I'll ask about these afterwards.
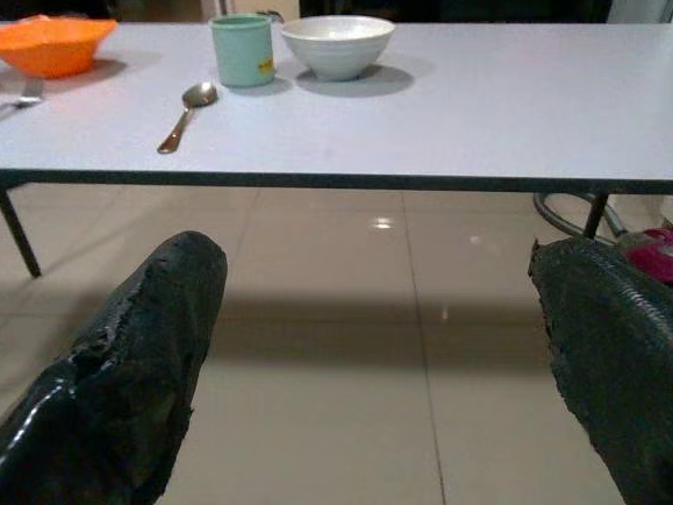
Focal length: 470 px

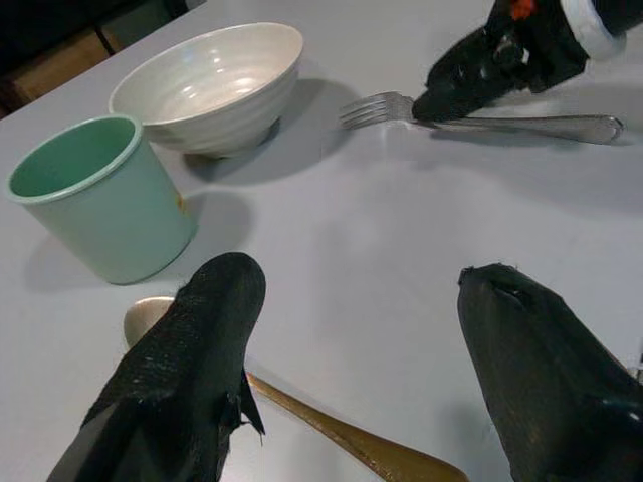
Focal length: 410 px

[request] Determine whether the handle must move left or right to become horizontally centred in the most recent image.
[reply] Left
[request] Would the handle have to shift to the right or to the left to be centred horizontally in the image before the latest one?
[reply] Right
